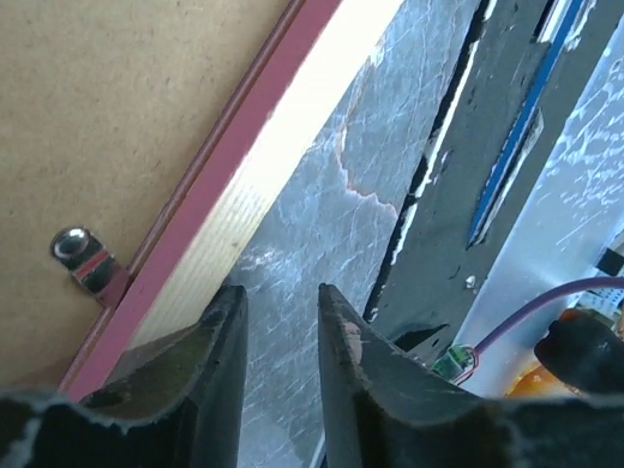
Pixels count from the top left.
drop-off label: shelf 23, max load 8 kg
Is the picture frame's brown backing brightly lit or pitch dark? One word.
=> Bright
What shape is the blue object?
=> Long, thin strip
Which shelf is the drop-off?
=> The drop-off is shelf 23.
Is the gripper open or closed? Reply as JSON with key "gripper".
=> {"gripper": "open"}
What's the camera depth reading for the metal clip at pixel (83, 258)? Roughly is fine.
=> approx. 0.10 metres
